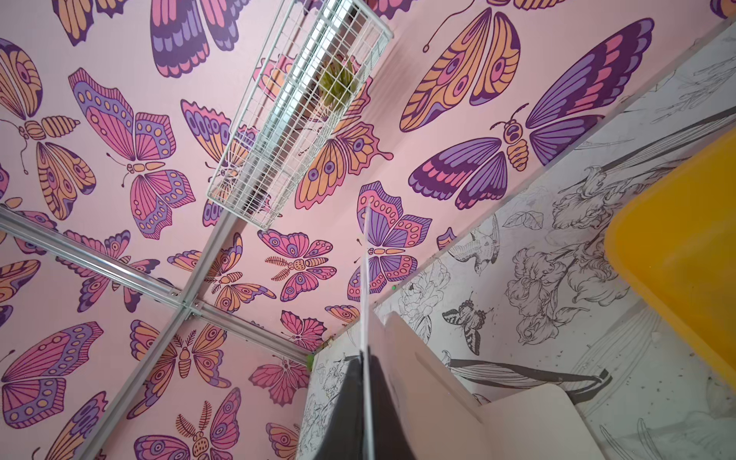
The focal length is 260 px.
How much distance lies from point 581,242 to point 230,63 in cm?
56.0

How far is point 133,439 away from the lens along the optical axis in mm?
526

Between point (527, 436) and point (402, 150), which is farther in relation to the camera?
point (402, 150)

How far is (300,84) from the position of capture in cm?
37.9

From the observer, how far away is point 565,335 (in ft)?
0.97

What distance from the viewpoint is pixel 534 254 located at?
375 millimetres

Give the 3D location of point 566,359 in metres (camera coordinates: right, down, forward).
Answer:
(0.226, 0.138, 0.284)

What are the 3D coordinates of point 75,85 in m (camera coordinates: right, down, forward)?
(-0.488, -0.223, 0.440)

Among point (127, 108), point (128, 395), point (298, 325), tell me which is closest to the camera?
point (127, 108)

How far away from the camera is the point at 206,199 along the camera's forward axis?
551 millimetres

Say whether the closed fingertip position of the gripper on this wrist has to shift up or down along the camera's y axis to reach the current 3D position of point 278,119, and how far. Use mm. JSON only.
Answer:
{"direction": "up", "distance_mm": 206}

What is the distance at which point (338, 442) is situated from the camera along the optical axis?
0.06 meters

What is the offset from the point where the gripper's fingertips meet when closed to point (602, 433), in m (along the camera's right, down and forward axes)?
(0.220, 0.127, 0.141)

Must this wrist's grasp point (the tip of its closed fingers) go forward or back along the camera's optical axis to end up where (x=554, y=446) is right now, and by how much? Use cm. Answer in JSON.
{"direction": "forward", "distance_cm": 15.9}

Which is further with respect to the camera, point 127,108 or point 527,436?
point 127,108

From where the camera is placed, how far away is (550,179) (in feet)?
1.37

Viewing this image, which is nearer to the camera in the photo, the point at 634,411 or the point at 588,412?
the point at 634,411

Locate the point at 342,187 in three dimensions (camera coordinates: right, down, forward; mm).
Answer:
(-37, -70, 516)

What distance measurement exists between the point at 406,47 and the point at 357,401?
1.412 feet

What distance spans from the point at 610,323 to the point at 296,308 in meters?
0.66

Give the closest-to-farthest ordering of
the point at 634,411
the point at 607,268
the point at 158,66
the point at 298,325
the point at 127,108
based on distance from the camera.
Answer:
the point at 634,411, the point at 607,268, the point at 158,66, the point at 127,108, the point at 298,325

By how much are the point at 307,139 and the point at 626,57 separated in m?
0.49

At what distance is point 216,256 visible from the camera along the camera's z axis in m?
0.64

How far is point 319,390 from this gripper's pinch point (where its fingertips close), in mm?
678

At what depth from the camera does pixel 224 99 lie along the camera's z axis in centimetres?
44.0

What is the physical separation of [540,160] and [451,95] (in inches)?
7.90

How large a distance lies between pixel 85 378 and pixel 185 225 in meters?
0.34
